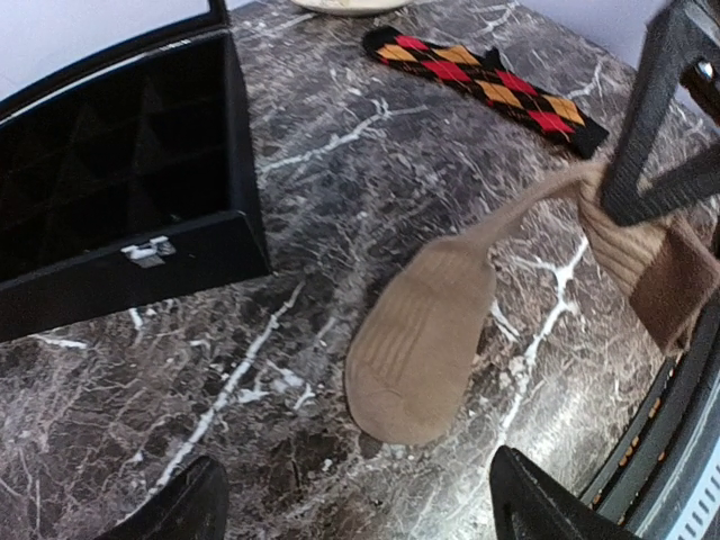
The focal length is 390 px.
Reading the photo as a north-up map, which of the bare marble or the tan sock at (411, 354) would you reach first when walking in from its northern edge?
the bare marble
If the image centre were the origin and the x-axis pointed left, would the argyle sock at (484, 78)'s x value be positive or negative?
negative
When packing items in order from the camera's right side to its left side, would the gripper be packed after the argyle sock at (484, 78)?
yes
